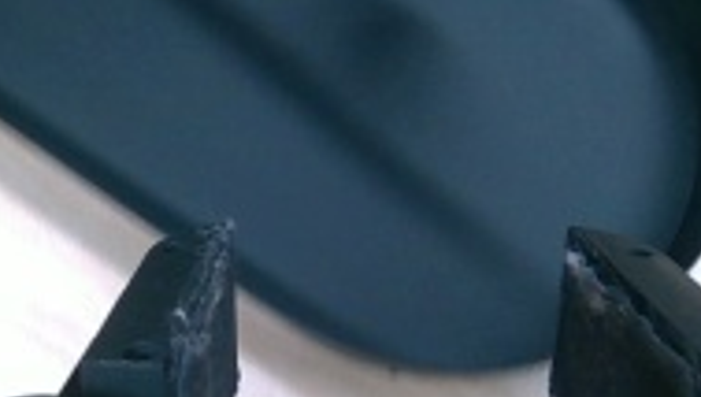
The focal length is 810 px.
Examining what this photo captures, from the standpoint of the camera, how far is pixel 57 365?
0.732ft

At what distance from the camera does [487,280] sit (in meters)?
0.23

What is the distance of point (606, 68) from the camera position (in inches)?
9.65

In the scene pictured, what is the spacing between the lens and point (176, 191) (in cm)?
23.6

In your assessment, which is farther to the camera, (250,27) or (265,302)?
(250,27)

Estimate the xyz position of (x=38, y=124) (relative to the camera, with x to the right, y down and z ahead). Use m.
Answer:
(-0.093, -0.022, 0.240)

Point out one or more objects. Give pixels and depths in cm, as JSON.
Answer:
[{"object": "tray", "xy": [198, 57], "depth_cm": 24.6}]

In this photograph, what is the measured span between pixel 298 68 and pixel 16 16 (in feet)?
0.29

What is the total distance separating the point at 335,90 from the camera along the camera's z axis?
243mm

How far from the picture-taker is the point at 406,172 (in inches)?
9.32

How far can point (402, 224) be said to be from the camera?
0.23m

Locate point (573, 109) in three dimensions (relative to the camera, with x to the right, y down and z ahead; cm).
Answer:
(6.5, -2.6, 24.2)

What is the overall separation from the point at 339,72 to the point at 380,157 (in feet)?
0.10

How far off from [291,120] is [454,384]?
9.0 centimetres

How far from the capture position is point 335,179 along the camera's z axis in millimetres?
236

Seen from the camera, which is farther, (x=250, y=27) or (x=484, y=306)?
(x=250, y=27)

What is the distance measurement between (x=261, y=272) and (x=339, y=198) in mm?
31
